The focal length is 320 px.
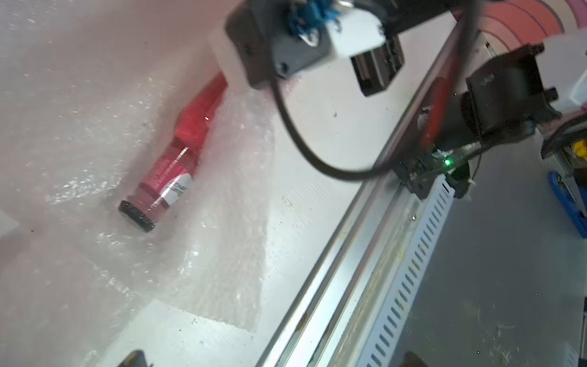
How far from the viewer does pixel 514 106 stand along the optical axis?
1.194 feet

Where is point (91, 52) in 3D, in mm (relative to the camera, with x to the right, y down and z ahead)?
(-164, -99, 247)

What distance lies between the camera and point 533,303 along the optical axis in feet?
1.754

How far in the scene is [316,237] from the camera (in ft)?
1.101

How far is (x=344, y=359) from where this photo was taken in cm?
32.0

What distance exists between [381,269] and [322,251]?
3.25 inches

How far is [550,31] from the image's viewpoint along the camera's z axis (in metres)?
0.592

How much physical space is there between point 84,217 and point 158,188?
5.7 cm

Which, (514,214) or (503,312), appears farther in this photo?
(514,214)

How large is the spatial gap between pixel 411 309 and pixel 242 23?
35.9 cm

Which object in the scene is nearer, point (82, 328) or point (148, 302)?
point (82, 328)

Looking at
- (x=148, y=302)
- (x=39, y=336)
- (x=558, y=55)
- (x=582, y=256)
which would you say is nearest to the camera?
(x=39, y=336)

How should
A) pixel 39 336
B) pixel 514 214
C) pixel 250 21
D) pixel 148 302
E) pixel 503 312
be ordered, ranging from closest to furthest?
1. pixel 250 21
2. pixel 39 336
3. pixel 148 302
4. pixel 503 312
5. pixel 514 214

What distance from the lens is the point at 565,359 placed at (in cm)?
55.0

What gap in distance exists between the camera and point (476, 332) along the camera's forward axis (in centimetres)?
44.1

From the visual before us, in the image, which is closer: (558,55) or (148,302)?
(148,302)

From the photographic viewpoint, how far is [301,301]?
309 millimetres

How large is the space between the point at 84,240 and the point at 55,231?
0.019 meters

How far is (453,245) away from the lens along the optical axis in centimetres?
45.3

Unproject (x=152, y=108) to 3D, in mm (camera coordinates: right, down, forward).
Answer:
(-121, -60, 266)

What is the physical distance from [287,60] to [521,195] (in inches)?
23.80

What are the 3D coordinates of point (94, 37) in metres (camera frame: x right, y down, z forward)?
(-0.163, -0.111, 0.251)

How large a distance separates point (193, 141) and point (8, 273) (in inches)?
5.79
